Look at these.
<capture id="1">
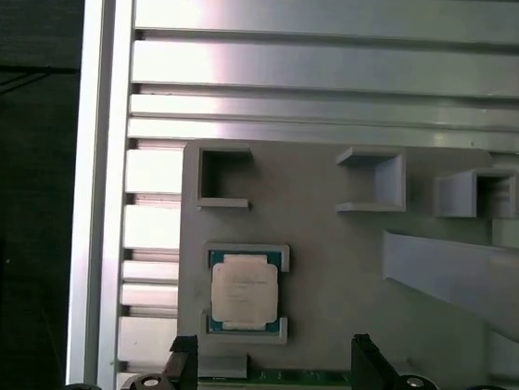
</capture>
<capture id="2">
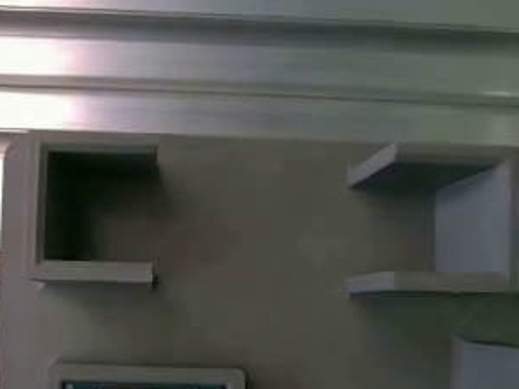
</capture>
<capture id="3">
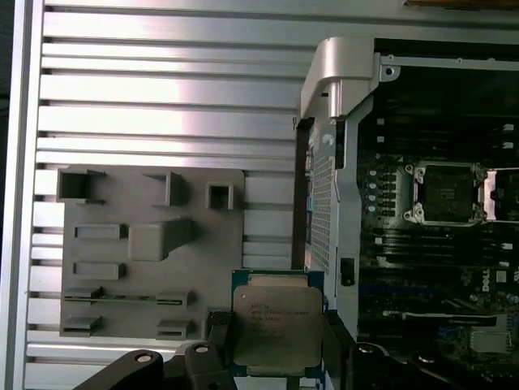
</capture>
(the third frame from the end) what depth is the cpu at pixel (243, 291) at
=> roughly 23.8 centimetres
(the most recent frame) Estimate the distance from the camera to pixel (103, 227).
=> roughly 37.8 centimetres
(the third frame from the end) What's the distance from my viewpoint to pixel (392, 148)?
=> roughly 22.1 centimetres
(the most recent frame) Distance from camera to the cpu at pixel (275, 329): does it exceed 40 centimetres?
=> nope
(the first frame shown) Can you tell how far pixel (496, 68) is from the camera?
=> roughly 27.1 centimetres
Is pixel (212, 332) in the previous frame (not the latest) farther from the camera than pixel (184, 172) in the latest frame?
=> nope
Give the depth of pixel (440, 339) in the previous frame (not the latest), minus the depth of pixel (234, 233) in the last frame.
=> -16.9 centimetres
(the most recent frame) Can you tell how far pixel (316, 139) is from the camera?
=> roughly 33.1 centimetres
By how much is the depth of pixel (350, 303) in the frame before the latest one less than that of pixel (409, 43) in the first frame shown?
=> 5.5 centimetres
